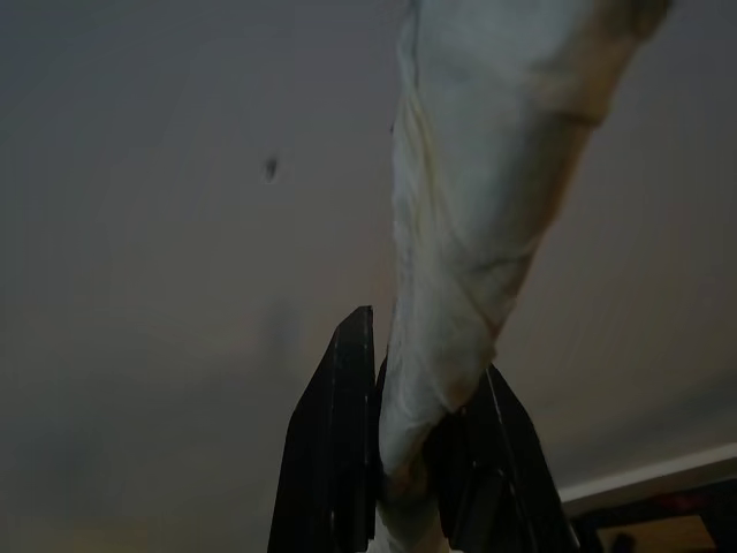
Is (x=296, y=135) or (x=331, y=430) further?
(x=296, y=135)

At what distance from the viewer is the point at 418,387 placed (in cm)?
6.5

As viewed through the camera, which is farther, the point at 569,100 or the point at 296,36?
the point at 296,36

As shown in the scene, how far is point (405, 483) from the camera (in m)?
0.07

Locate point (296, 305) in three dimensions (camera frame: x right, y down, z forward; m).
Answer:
(-0.058, 0.024, 0.348)

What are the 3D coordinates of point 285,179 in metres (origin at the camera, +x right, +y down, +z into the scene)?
(-0.054, -0.057, 0.283)

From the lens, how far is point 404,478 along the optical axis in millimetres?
72

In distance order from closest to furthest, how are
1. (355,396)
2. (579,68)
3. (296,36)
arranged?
1. (579,68)
2. (355,396)
3. (296,36)

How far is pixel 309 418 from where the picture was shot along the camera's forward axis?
7.4 cm

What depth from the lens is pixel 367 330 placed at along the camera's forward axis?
9.1 cm

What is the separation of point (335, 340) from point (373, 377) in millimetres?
14

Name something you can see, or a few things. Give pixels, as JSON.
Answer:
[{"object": "white broom handle", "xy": [484, 207]}]

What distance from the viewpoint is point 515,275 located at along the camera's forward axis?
0.06m

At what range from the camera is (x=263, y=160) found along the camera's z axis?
274 millimetres

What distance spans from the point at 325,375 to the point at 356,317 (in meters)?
0.02

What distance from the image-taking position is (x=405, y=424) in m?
0.07

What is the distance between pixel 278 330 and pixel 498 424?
306mm
